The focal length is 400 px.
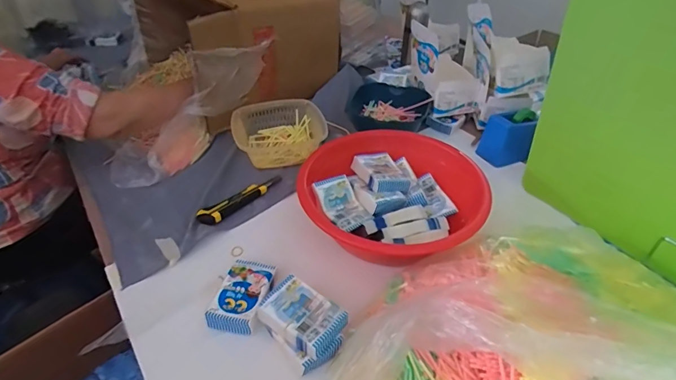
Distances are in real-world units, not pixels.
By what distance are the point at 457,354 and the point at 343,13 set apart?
1.03m

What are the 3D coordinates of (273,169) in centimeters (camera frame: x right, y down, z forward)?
(-13.6, -4.2, 84.9)

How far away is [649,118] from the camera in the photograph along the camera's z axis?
1.939 ft

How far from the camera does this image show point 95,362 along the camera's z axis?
28.34 inches

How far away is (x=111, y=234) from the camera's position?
0.68m

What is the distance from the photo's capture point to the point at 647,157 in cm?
60.8

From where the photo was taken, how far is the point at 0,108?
68.8cm

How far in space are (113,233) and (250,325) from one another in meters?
0.32

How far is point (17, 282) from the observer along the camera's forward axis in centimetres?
90.6

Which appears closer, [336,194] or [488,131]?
[336,194]

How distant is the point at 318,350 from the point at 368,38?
1.02 metres

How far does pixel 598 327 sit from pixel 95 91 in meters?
0.85

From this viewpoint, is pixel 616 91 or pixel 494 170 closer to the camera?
pixel 616 91

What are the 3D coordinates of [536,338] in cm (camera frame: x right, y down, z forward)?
(18.8, 14.0, 38.2)

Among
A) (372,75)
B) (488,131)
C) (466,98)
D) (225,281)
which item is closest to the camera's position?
(225,281)

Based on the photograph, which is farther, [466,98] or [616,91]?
[466,98]

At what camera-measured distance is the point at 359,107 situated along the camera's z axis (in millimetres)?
983

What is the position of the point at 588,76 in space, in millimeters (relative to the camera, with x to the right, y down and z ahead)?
(382, -172, 615)

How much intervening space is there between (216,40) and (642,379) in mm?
840

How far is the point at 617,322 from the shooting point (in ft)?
1.42

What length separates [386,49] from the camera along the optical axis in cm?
127.4

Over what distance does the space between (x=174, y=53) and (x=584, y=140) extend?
42.92 inches

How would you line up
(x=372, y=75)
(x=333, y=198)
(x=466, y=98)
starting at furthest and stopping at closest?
1. (x=372, y=75)
2. (x=466, y=98)
3. (x=333, y=198)
